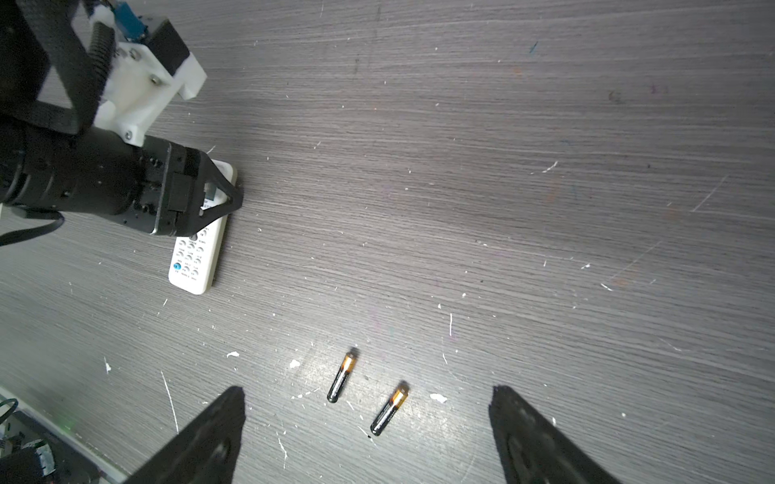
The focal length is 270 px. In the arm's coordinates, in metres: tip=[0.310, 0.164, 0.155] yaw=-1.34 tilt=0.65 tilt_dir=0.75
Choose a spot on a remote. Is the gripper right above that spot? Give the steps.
Remote: at (195, 264)
Where the gripper would land: (427, 324)
Gap right in the picture: about -0.242 m
Gap up in the picture: about 0.050 m
Picture right, in the arm's axes = (cos(yaw), sin(yaw)) = (cos(-1.34), sin(-1.34)) = (0.229, -0.973)
Picture up, in the arm's axes = (-sin(yaw), cos(yaw)) = (0.973, 0.229)
Move = gap right * picture right + gap up * picture up = -0.242 * (0.229, -0.973) + 0.050 * (0.973, 0.229) = (-0.007, 0.247) m
Goal = tip + move = (0.310, 0.164) + (-0.007, 0.247) = (0.303, 0.411) m
Distance to move = sqrt((-0.007)^2 + 0.247^2) = 0.247 m
Lined up (within 0.02 m)? 0.247 >= 0.02, so no
